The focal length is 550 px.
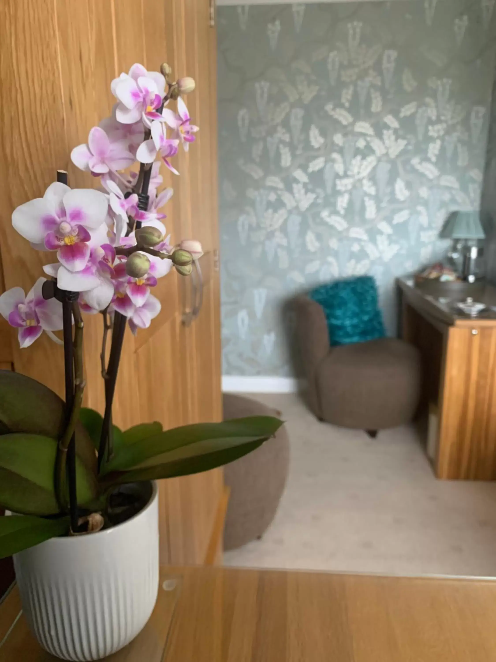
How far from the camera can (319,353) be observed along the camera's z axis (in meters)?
2.95

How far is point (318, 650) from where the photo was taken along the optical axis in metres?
0.58

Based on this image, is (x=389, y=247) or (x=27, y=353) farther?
(x=389, y=247)

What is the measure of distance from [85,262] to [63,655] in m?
0.39

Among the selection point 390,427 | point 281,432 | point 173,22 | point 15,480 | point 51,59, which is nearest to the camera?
point 15,480

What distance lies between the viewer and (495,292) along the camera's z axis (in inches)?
113

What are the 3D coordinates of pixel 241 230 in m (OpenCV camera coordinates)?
(-0.04, -0.62, 3.42)

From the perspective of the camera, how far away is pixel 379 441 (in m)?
2.91

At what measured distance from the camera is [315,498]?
7.82ft

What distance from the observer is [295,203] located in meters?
3.35

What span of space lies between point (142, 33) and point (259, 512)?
159 cm

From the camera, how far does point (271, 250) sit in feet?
11.3

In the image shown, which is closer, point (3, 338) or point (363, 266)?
point (3, 338)

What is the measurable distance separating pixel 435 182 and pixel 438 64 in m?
0.64

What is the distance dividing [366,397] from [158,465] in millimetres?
2432

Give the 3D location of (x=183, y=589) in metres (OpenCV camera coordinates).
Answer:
(-0.08, 0.31, 0.67)

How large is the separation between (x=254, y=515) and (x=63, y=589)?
1.53 meters

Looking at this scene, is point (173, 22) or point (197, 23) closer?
point (173, 22)

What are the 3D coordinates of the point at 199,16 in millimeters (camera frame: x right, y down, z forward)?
(-113, -728, 1279)

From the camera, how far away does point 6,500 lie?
466 millimetres

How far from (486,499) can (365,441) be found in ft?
2.26

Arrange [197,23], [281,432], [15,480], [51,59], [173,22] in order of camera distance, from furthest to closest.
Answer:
[281,432]
[197,23]
[173,22]
[51,59]
[15,480]

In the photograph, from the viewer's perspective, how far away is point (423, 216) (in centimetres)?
331
